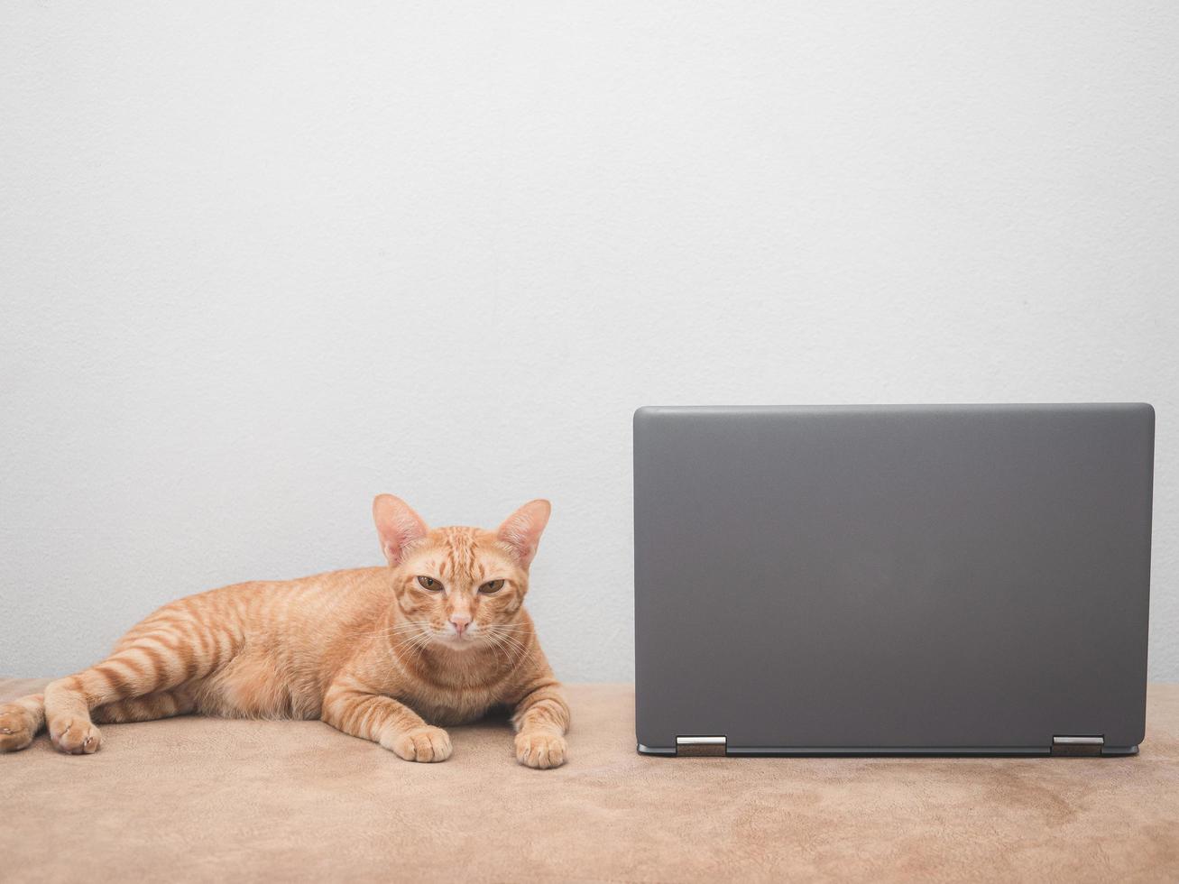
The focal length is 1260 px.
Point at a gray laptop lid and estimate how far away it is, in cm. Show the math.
Location: (893, 577)
Edges: (634, 581), (1147, 574)
Span in pixels = sqrt((1147 - 634)^2 + (581 - 574)^2) = 513 px
True span ≈ 32.0 cm
Depth = focal length * true span / span in pixels = 1260 * 32.0 / 513 = 78.6 cm
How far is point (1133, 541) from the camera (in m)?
0.78
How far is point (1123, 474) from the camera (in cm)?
78.1
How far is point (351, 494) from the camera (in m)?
1.03
